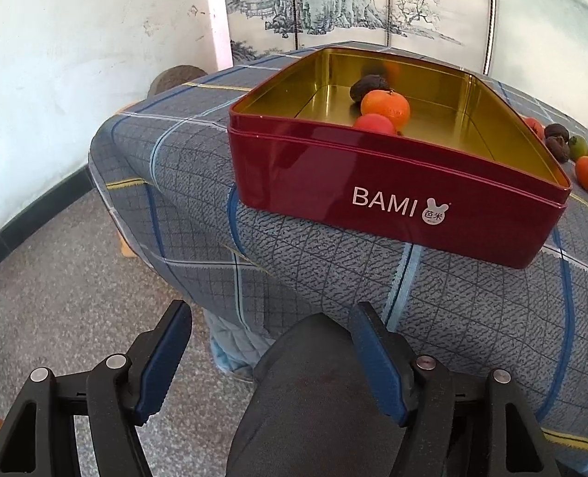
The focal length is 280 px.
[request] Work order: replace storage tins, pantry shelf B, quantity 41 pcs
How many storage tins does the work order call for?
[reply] 41 pcs
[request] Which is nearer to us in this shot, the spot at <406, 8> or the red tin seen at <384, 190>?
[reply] red tin seen at <384, 190>
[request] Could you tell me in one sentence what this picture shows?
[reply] A gripper's two dark jaws point toward a cloth-covered surface holding an open, shiny container with a few fruit-like items inside and more beside it.
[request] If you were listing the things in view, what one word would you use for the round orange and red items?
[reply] Fruit
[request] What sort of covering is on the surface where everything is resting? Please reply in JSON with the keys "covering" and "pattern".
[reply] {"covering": "cloth", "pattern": "checked"}
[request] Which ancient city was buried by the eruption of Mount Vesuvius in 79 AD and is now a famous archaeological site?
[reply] Pompeii was buried by the eruption of Mount Vesuvius in 79 AD.
